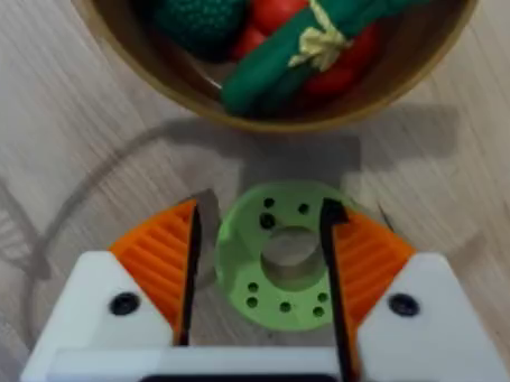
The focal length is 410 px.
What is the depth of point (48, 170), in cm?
23.3
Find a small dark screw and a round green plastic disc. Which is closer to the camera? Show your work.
Small dark screw: at (127, 301), depth ≈ 14.8 cm
Round green plastic disc: at (284, 303), depth ≈ 23.3 cm
Comparison: 14.8 < 23.3
Closer: small dark screw
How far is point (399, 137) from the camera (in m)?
0.236
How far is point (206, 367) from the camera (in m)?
0.111
